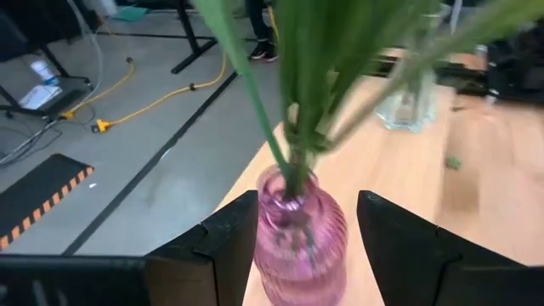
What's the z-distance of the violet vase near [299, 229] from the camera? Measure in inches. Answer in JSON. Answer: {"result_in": 5.6}
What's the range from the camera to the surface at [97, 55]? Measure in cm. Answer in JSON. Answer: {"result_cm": 358.0}
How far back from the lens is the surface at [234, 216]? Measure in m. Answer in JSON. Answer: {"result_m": 0.081}
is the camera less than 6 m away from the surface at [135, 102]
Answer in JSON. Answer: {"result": true}
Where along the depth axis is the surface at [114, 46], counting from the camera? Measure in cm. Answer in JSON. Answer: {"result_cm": 367.2}
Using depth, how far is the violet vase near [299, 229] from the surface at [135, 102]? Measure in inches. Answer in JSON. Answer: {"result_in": 116.1}
